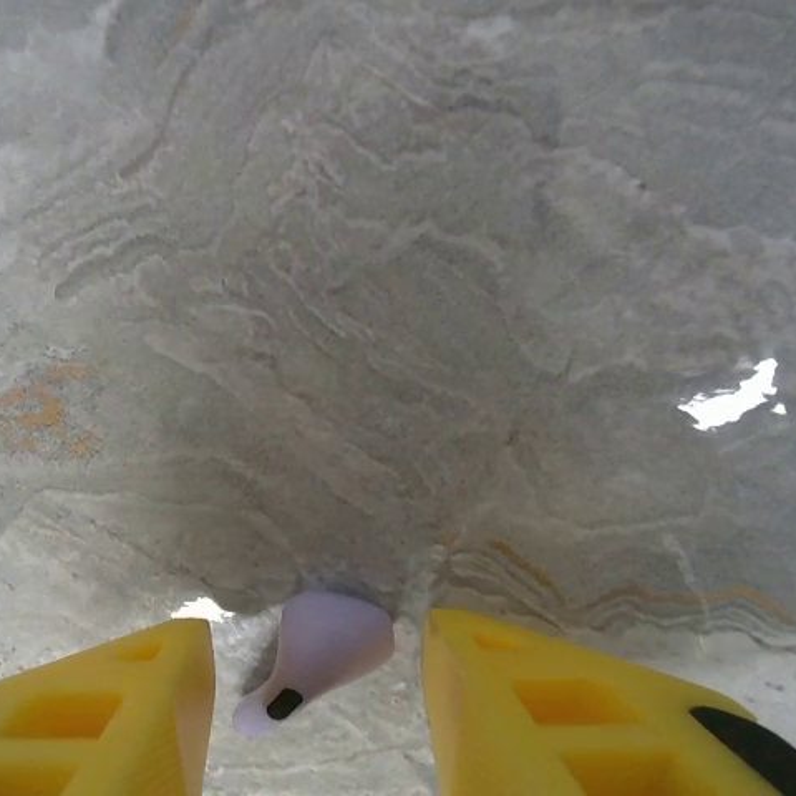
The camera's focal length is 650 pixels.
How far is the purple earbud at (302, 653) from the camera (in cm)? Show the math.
Real span ≈ 1.2 cm
Edges: (282, 617), (324, 692)
Apparent span = √((324 − 282)² + (692 − 617)²) = 86 px
Depth = focal length × real span ÷ apparent span = 650 × 1.2 ÷ 86 = 9.1 cm
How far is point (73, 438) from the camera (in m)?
0.095
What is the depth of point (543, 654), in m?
0.075
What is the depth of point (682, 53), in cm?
6.8
